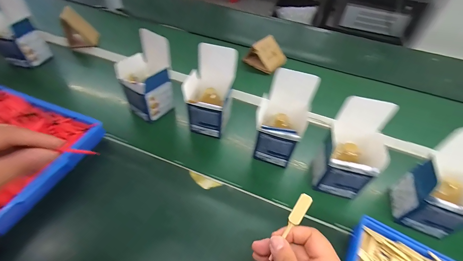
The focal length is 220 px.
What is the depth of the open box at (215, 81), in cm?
49.6
